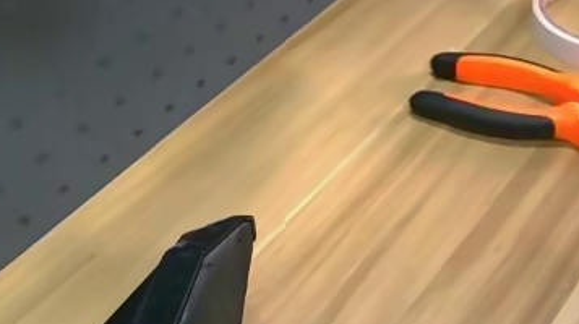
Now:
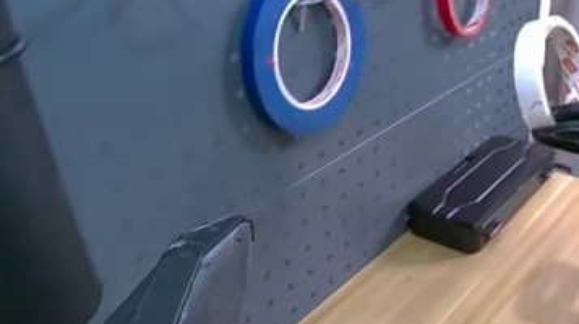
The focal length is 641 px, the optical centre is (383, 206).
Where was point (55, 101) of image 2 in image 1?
out of view
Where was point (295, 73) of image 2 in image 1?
out of view
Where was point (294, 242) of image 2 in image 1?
out of view
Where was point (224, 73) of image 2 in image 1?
out of view
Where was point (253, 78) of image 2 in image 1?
out of view
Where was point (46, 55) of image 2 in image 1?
out of view
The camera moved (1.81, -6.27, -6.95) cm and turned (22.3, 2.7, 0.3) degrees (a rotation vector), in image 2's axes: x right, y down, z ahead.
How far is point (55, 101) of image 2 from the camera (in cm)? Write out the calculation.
In image 1: out of view, so can't triangulate
Depth by eye ≈ 31.2 cm
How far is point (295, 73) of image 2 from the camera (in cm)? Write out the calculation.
In image 1: out of view, so can't triangulate
Depth by eye ≈ 44.7 cm
